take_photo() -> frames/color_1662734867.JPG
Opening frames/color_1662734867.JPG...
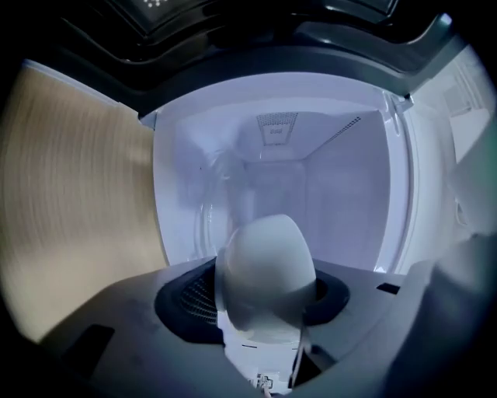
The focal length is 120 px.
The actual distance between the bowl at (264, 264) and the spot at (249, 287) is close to 19 millimeters.
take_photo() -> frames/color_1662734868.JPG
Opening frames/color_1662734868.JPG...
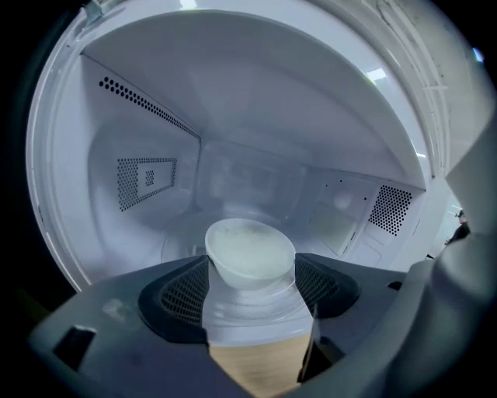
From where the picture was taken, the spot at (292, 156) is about 262 millimeters away.
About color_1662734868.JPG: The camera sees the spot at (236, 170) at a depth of 278 millimeters.
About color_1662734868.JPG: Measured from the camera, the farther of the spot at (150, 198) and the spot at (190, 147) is the spot at (190, 147).
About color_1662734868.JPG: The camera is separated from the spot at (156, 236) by 134 millimeters.
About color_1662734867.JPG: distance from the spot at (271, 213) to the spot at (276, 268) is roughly 279 millimeters
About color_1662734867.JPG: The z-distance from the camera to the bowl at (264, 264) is 73 millimeters.
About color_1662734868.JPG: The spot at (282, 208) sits 323 millimeters from the camera.
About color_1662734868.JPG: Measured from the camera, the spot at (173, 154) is 161 millimeters away.
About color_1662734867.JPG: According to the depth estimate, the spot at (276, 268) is 70 millimeters from the camera.
